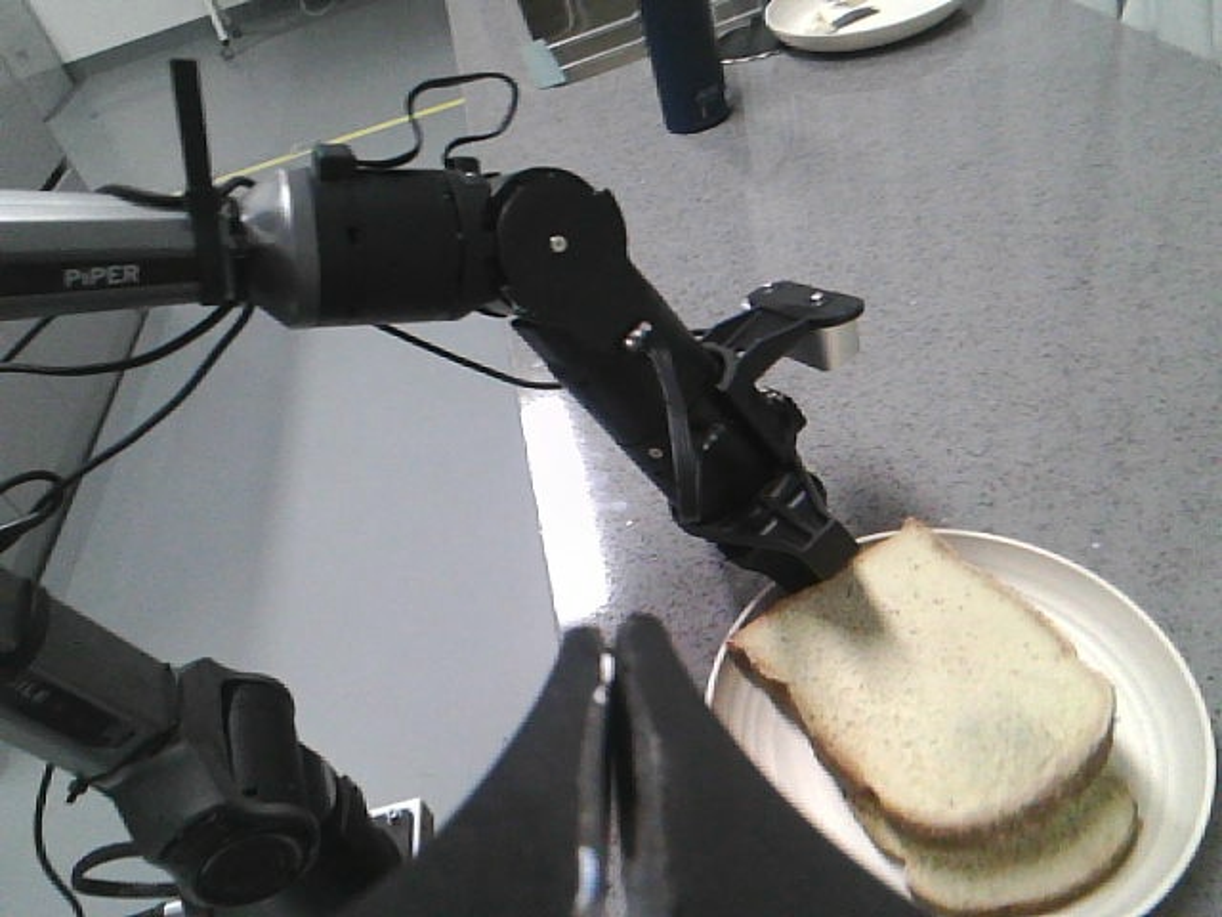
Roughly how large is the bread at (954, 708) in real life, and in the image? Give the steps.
Physical size ≈ 13.1 cm
Endpoints: (843, 573), (1039, 811)
Size in pixels = √((1039 - 843)² + (811 - 573)²) = 308 px
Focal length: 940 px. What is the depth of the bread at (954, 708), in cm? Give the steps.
Depth = focal length · physical size / size in pixels = 940 · 13.1 / 308 = 40.0 cm
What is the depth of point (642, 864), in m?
0.077
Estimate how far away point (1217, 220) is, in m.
0.631
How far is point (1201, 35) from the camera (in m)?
0.795
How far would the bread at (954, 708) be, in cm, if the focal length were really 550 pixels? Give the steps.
Depth = focal length · physical size / size in pixels = 550 · 13.1 / 308 = 23.4 cm
